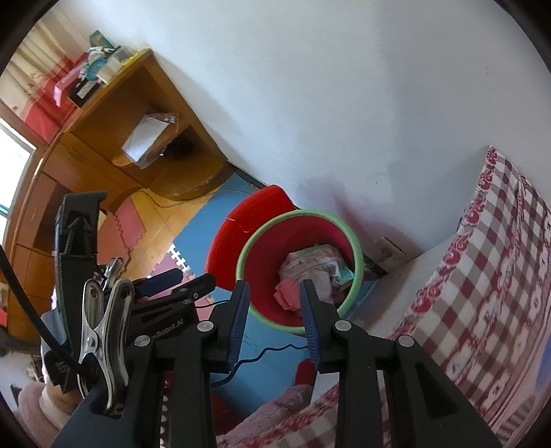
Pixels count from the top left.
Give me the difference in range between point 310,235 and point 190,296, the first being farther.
The gap is 0.343 m.
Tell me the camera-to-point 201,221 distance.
The depth is 1.082 m.
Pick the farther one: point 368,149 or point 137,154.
Point 137,154 is the farther one.
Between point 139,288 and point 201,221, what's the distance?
Straight line: 0.949 m.
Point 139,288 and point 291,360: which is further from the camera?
Point 291,360 is the farther one.
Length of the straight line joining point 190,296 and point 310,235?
About 0.379 m.
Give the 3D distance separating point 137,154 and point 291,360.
1.103 m or so.
